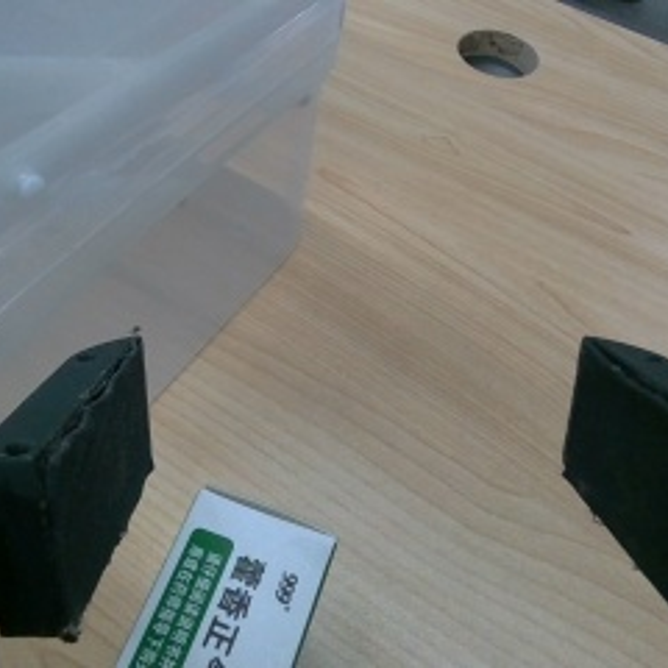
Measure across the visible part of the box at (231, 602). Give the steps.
Real size ≈ 2.6 cm
Opposite edges: (161, 575), (303, 630)
Size in pixels = √((303 − 161)² + (630 − 575)²) = 152 px
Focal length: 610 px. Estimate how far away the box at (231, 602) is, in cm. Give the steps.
Depth = focal length × real size / size in pixels = 610 × 2.6 / 152 = 10.4 cm
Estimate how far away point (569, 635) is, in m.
0.19
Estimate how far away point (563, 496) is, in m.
0.21
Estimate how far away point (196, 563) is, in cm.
10.5
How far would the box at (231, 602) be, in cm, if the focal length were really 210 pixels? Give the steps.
Depth = focal length × real size / size in pixels = 210 × 2.6 / 152 = 3.6 cm
